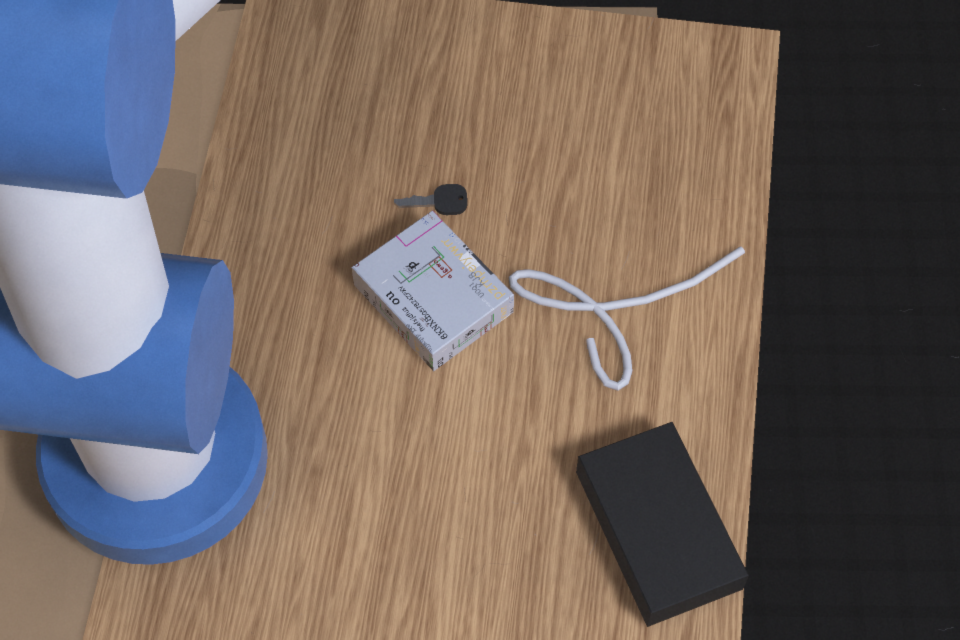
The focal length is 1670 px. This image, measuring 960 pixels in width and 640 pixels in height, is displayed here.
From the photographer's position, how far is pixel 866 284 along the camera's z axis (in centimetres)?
204.6

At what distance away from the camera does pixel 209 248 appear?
115.3 centimetres

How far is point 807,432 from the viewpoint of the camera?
195.2cm

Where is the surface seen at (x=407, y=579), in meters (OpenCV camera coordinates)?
(-0.045, 0.161, 1.040)

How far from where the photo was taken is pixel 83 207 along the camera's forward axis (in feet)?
2.522

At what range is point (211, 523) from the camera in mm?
1024

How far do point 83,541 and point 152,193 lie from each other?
26.6cm

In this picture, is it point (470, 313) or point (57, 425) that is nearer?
point (57, 425)

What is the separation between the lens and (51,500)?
1.030m

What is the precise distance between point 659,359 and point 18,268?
1.521 ft

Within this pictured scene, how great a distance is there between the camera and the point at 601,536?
105.4 centimetres

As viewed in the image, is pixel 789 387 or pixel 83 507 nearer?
pixel 83 507

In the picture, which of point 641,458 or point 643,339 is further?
point 643,339

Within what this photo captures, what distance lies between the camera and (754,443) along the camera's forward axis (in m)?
1.946

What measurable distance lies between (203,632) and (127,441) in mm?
167

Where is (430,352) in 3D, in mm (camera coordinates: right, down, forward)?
(-32, 21, 1087)

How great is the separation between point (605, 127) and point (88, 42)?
0.580 m
